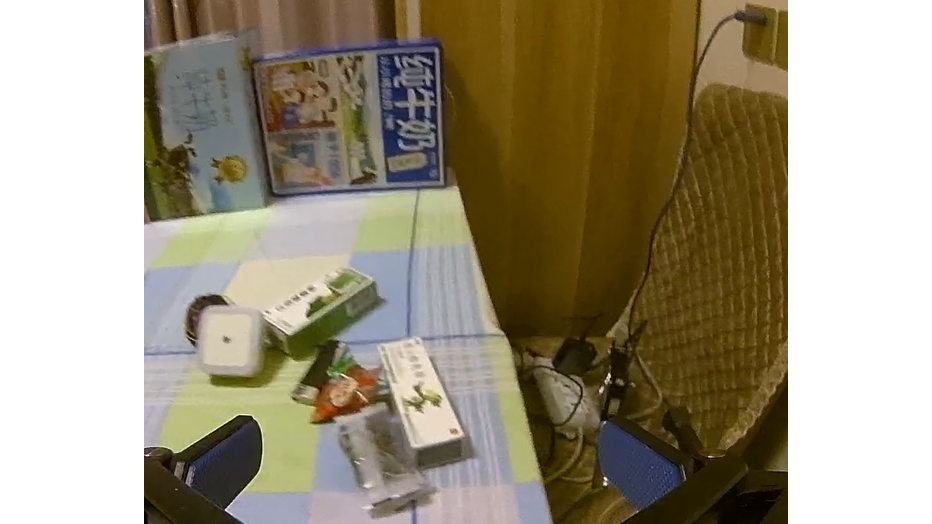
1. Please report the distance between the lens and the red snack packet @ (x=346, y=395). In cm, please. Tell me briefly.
Approximately 39.4 cm.
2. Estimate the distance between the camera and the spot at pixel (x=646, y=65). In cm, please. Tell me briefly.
It's 85.1 cm away.
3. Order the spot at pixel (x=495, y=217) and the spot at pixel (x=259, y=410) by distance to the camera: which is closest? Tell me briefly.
The spot at pixel (x=259, y=410), it seems.
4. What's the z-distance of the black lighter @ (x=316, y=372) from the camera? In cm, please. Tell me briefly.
It's about 44.3 cm away.
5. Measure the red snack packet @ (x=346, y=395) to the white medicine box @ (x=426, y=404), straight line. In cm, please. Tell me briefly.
Roughly 6.5 cm.
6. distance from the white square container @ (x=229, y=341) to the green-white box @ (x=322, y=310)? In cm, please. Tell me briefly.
My estimate is 9.6 cm.
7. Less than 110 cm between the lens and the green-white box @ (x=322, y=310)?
Yes
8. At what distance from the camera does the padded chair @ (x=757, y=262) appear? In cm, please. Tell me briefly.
It's roughly 64.9 cm from the lens.
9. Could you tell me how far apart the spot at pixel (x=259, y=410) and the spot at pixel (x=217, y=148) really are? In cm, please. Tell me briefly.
Around 45.6 cm.
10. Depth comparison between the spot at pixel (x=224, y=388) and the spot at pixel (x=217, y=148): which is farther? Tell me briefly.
The spot at pixel (x=217, y=148), by depth.
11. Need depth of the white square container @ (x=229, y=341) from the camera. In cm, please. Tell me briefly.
That's 43.4 cm.
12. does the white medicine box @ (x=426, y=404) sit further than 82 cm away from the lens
No
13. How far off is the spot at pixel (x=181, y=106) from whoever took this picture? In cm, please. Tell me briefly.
64.7 cm.
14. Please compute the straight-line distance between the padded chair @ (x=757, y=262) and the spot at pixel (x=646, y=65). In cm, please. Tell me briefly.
Looks like 41.4 cm.
